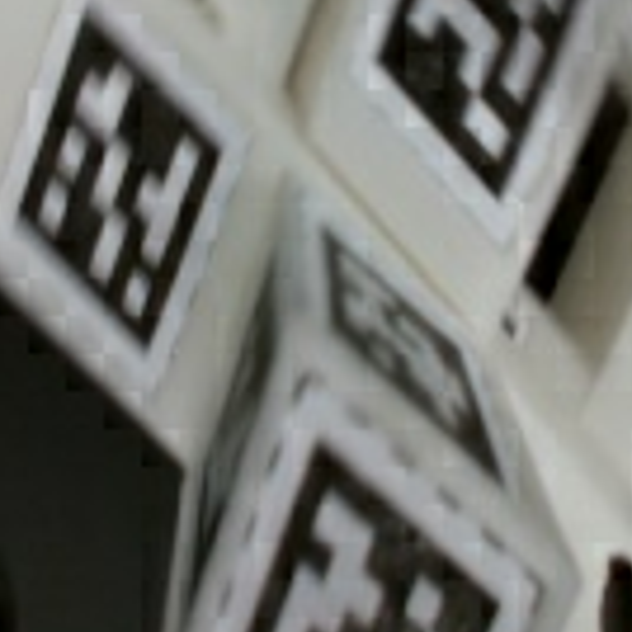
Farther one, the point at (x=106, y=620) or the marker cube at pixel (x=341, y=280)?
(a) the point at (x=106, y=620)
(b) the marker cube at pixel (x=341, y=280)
a
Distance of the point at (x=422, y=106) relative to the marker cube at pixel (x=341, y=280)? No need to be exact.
0.02 m
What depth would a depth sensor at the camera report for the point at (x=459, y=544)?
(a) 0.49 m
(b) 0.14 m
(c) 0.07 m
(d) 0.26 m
c
